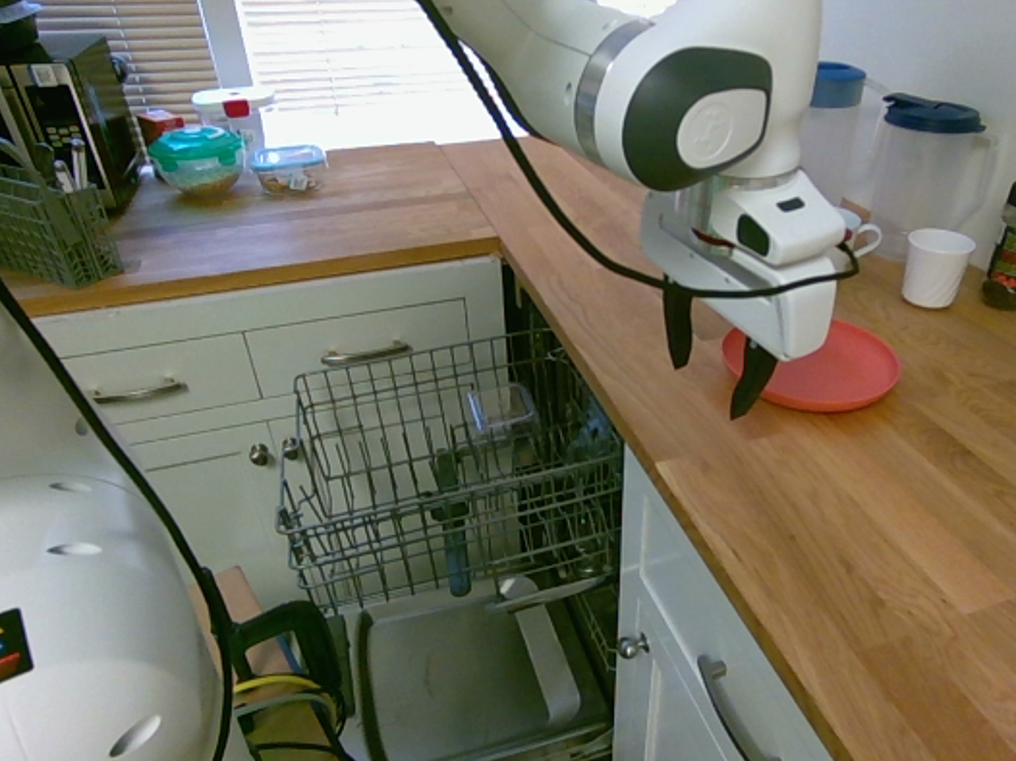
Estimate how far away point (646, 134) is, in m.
0.43
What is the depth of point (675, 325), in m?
0.68
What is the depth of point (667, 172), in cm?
44.5
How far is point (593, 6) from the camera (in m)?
0.48
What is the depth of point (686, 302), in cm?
66.4
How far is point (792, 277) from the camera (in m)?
0.51
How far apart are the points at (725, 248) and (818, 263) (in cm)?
7.1
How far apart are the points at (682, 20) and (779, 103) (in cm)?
8.9
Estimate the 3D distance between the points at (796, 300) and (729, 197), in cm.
8.5
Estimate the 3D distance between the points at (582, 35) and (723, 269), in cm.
20.4
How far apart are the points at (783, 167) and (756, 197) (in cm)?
2.7
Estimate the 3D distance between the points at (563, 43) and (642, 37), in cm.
5.9
